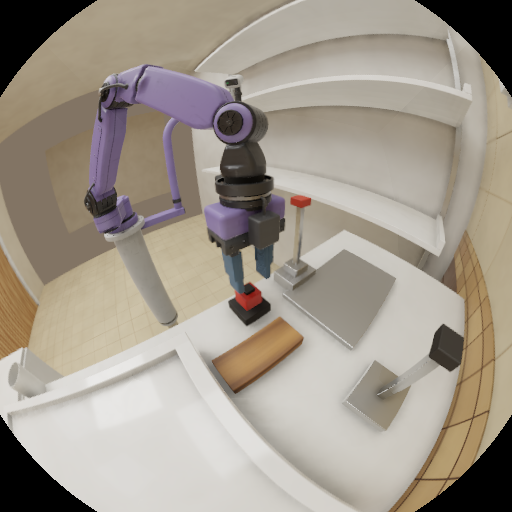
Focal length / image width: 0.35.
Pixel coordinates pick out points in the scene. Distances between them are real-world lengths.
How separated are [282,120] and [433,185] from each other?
1080 mm

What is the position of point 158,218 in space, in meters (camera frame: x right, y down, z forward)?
(-0.370, -0.142, 0.611)

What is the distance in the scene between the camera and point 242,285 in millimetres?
264

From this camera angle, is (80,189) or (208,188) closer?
(208,188)

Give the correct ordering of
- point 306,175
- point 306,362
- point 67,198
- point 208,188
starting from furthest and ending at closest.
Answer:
point 67,198
point 208,188
point 306,175
point 306,362

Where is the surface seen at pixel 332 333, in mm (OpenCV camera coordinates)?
(135, 137, 282)

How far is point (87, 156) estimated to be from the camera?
8.972ft

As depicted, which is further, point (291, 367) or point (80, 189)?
point (80, 189)

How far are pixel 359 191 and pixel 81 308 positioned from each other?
107.28 inches

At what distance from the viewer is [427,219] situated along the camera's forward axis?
553 millimetres

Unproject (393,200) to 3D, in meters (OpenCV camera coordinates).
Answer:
(0.719, -0.290, 0.728)

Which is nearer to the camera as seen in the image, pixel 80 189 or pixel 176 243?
pixel 176 243

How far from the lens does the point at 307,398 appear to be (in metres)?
0.202

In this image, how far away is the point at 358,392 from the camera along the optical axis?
181 mm

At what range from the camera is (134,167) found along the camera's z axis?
3.810m

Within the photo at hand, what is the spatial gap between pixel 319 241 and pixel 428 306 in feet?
3.408

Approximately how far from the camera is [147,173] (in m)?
4.143

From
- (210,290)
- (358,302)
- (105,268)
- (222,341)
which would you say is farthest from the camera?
(105,268)

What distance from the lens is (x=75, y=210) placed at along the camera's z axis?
3.106 m

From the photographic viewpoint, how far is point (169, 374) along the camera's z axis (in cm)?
18.8

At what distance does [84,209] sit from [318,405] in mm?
5936

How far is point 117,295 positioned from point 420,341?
7.357 ft

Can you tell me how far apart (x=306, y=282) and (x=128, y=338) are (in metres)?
1.520
